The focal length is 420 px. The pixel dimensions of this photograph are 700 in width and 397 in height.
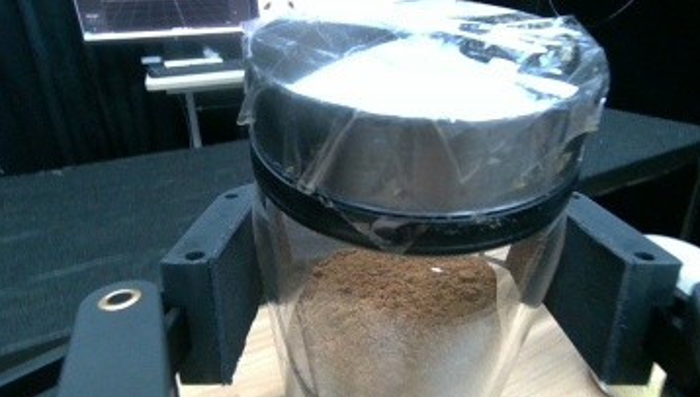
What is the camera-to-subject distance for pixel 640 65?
3.604ft

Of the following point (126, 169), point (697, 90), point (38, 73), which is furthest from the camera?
point (38, 73)

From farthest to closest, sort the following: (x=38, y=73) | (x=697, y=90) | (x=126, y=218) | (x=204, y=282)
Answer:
1. (x=38, y=73)
2. (x=697, y=90)
3. (x=126, y=218)
4. (x=204, y=282)

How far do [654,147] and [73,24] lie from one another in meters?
2.261

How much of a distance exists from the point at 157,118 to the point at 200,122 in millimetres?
274

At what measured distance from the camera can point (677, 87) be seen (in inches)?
40.62

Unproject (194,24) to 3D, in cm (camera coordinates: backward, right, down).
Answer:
(-184.2, -68.5, -76.8)

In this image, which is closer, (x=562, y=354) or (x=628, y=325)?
(x=628, y=325)

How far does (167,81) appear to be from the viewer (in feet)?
5.076

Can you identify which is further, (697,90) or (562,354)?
(697,90)

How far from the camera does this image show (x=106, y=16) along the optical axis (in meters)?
1.673

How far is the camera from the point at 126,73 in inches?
77.79

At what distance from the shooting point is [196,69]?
1.732m

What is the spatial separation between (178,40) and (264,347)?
6.233ft

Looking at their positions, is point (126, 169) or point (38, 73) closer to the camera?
point (126, 169)

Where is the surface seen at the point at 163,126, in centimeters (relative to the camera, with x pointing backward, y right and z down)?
(-209.8, -92.9, -36.2)

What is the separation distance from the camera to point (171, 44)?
6.205 feet

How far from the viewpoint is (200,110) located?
6.372 ft

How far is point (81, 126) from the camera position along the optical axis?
1979mm

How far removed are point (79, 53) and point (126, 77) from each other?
0.687 ft

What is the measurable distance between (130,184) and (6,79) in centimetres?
204.8

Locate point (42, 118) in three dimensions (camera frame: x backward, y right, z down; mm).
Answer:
(-1895, -1391, -363)

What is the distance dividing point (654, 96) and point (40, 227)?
4.317 ft
